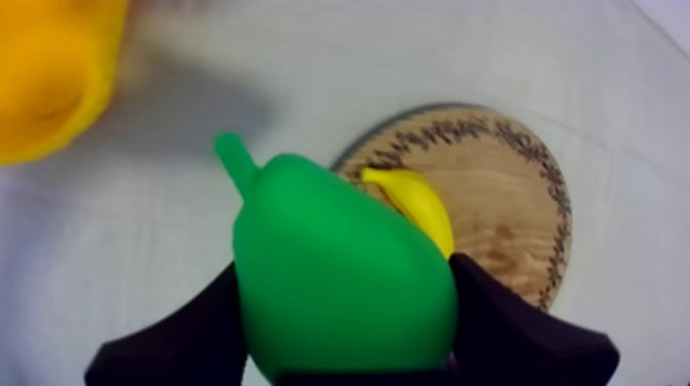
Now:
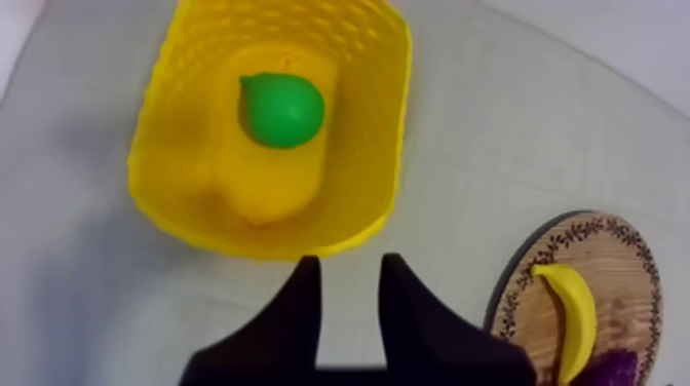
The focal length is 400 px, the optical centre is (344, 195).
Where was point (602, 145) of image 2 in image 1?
[508, 25]
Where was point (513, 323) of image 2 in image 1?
hidden
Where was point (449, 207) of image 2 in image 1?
[255, 87]
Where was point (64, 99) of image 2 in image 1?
out of view
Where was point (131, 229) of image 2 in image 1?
out of view
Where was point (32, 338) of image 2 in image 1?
out of view
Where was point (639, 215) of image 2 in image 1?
[553, 124]
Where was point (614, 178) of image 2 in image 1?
[521, 70]
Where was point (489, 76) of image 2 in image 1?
out of view
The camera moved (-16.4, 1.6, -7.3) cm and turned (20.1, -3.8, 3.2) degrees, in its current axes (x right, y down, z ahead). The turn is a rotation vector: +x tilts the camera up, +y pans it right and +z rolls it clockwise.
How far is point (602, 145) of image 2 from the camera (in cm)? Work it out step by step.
Same point in image 1: (508, 25)
Lens distortion: too large to triangulate
Depth by eye ≈ 45.3 cm
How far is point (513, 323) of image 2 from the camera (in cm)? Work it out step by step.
Same point in image 1: hidden, so can't triangulate
Depth by eye ≈ 38.7 cm
